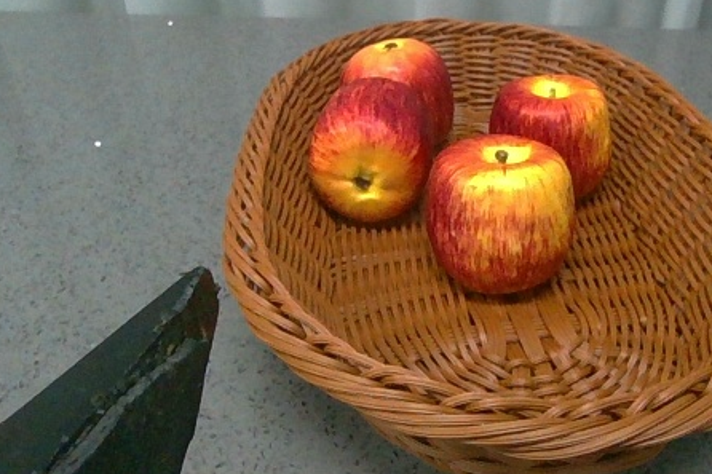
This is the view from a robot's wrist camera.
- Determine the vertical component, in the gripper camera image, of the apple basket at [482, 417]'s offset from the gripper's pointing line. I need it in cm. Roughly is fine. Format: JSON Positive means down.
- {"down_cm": 8}
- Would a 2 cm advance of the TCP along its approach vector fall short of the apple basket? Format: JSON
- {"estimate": true}
